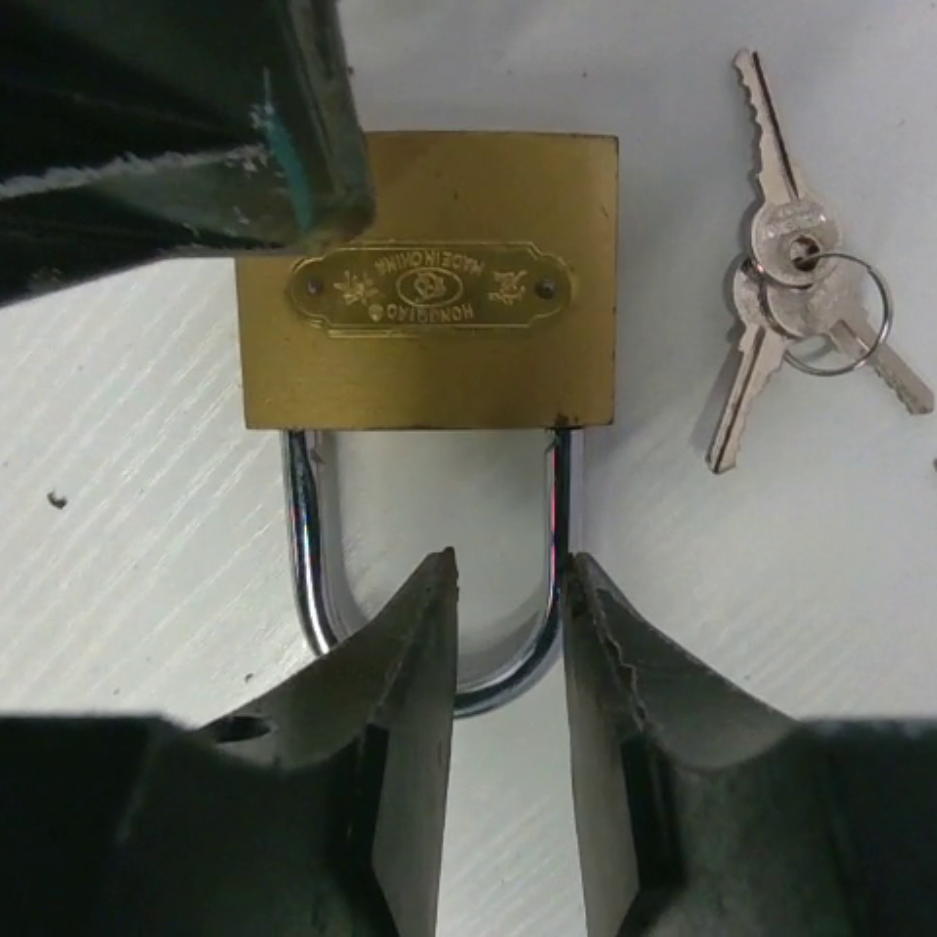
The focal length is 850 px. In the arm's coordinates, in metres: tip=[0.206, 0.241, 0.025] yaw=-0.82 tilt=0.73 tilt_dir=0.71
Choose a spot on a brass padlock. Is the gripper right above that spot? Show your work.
Brass padlock: at (438, 326)
Where the gripper would land: (505, 539)
Error right in the image ≈ -0.011 m
Error up in the image ≈ 0.042 m
Image right, in the arm's axes = (cos(yaw), sin(yaw)) = (cos(-0.82), sin(-0.82)) = (0.682, -0.731)
Image up, in the arm's axes = (-sin(yaw), cos(yaw)) = (0.731, 0.682)
Move = error right · image right + error up · image up = -0.011 · (0.682, -0.731) + 0.042 · (0.731, 0.682) = (0.023, 0.037) m
New position = tip + move = (0.206, 0.241) + (0.023, 0.037) = (0.229, 0.278) m
Length of the move = √(0.023² + 0.037²) = 0.044 m
Lined up (within 0.02 m)? 0.044 ≥ 0.02, so no
